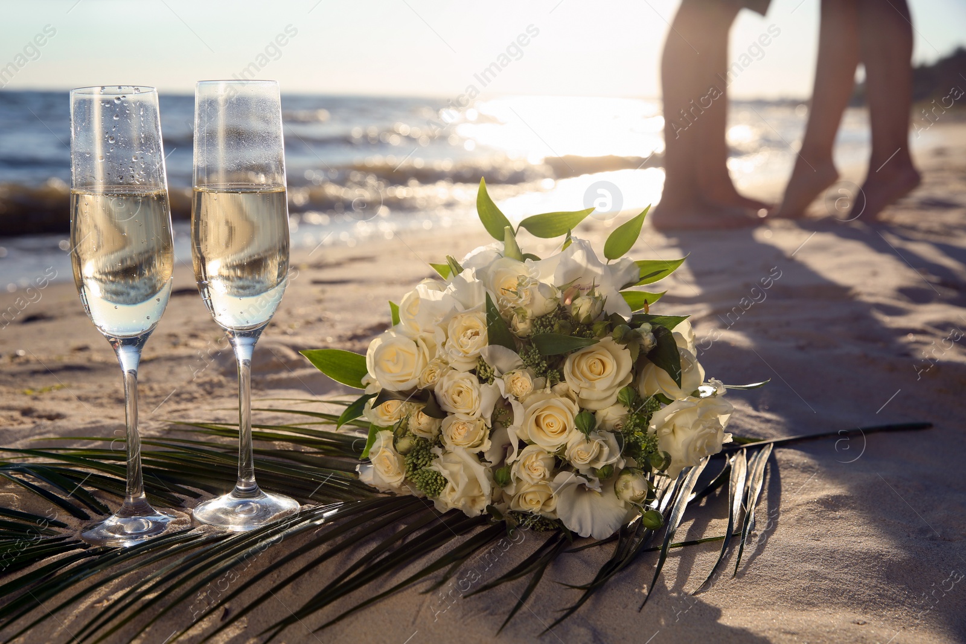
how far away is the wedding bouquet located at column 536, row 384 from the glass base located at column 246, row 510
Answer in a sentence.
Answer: The distance is about 16.9 centimetres.
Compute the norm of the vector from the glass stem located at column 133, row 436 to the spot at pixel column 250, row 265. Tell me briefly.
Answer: Roughly 11.0 centimetres in a straight line.
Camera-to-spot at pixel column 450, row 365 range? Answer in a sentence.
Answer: I'd say 55.0 centimetres.
